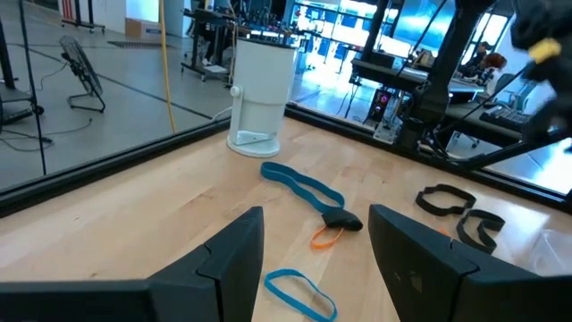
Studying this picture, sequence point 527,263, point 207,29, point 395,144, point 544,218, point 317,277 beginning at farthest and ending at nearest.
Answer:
point 207,29 → point 395,144 → point 544,218 → point 527,263 → point 317,277

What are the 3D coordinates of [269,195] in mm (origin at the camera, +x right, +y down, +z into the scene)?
(-28, 46, 427)

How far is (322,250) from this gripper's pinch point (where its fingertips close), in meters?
0.253

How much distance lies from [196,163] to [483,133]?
3.444ft

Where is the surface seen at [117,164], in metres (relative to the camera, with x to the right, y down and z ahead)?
(-0.234, 0.000, 0.393)

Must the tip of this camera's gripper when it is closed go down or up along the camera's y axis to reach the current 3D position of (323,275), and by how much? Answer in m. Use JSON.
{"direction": "down", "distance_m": 0.102}

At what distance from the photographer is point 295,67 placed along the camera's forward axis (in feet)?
1.636

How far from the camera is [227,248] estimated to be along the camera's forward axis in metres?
0.071

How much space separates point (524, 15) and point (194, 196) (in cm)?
49.8

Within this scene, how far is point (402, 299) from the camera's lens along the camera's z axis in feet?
0.268

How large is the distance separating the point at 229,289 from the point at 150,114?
299.8cm

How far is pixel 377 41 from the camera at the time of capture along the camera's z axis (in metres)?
1.307

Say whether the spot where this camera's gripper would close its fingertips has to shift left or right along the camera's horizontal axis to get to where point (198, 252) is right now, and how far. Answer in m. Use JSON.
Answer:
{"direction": "left", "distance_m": 0.032}

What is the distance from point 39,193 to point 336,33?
3.908 m

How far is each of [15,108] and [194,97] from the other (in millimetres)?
1536

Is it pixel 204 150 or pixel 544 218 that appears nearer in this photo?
pixel 204 150

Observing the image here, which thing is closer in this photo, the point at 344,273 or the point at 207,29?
the point at 344,273

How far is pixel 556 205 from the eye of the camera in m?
0.632

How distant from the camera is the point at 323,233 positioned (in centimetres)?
37.6

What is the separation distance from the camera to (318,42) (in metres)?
3.814

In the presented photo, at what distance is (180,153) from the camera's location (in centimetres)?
48.4

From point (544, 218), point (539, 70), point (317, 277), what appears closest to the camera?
point (317, 277)

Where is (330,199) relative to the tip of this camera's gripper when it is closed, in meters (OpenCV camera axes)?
(0.055, 0.036, 0.339)

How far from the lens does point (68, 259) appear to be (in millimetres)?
260

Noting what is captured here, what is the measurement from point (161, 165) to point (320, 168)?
277 millimetres

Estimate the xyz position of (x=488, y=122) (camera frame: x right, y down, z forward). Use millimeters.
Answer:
(729, -150, 1045)

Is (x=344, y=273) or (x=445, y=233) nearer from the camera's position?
(x=344, y=273)
